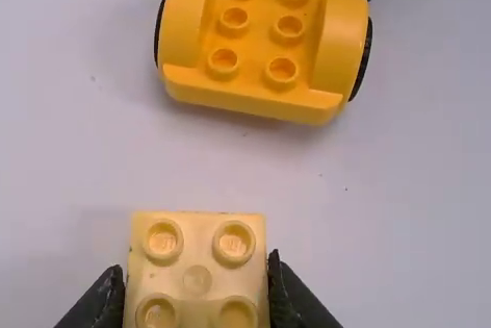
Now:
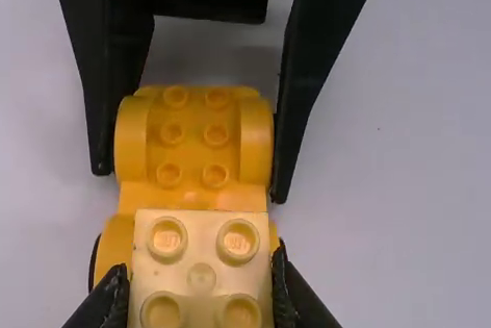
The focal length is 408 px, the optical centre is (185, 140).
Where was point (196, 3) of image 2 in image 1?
out of view
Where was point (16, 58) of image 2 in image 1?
out of view
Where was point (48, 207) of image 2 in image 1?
[115, 0]
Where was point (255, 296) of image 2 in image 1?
moved
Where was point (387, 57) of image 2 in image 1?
out of view
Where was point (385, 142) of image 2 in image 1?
out of view
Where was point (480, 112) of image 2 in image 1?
out of view
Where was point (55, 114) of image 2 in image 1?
out of view
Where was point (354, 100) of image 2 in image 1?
out of view
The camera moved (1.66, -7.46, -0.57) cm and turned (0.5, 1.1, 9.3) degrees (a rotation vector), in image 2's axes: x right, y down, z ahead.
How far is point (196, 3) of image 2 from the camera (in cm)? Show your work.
Same point in image 1: out of view, so can't triangulate
Estimated depth ≈ 17.2 cm
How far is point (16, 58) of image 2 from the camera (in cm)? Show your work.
Same point in image 1: out of view, so can't triangulate
Estimated depth ≈ 19.9 cm
